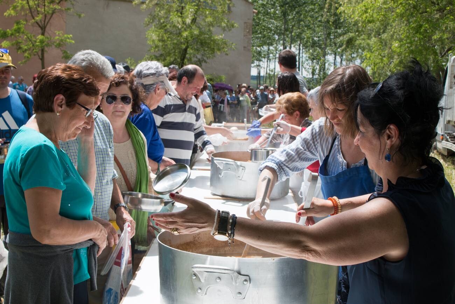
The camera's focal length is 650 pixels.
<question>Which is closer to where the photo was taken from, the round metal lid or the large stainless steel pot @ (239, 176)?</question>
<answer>The round metal lid is closer.</answer>
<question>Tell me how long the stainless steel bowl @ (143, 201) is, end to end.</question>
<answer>It's about 0.18 metres long.</answer>
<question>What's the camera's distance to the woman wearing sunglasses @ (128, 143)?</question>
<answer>The depth is 3.35 metres.</answer>
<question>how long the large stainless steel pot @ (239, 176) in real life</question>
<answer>0.49 metres or so.</answer>
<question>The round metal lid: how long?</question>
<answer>Roughly 0.20 metres.</answer>
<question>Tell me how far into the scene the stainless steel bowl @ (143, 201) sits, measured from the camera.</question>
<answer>The depth is 2.89 metres.</answer>
